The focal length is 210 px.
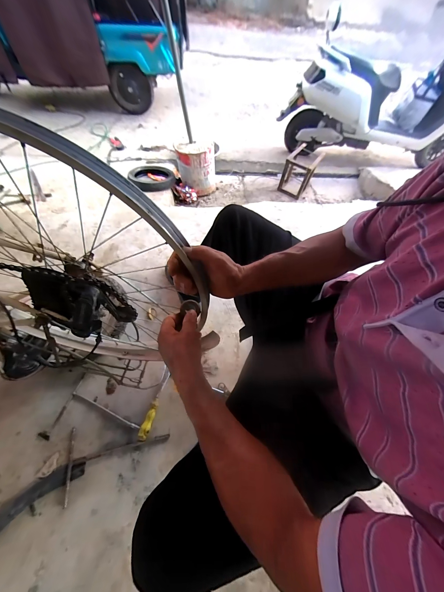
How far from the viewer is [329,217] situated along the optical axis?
4.585 feet

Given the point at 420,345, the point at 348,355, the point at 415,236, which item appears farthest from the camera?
the point at 348,355

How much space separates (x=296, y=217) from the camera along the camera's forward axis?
54.10 inches

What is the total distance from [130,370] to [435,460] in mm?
710

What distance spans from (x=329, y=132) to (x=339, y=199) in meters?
0.692

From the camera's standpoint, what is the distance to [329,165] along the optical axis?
82.29 inches

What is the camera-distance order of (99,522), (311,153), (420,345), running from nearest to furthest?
(420,345) → (99,522) → (311,153)

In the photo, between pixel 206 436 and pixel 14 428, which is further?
pixel 14 428

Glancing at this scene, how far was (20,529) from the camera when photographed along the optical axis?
1.839ft

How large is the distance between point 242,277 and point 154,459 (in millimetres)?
666

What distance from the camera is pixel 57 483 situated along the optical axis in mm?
614

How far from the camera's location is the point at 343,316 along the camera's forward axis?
333 mm

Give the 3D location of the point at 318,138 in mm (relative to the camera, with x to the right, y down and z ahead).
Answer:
(934, -1530, 2085)

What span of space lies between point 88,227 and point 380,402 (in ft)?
4.621

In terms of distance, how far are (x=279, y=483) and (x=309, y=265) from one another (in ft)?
1.082

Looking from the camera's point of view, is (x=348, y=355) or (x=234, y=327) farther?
(x=234, y=327)

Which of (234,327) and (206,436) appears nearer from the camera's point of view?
(206,436)

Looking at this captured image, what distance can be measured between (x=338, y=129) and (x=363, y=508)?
2685mm

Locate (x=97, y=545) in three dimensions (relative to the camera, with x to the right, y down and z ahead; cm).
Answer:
(-32.2, 64.7, 55.7)

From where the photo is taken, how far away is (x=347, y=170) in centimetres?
213.5

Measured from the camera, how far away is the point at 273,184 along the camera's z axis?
1945 millimetres

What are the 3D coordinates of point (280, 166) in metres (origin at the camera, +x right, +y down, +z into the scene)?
(0.580, -1.275, 2.125)

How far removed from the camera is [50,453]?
2.136ft
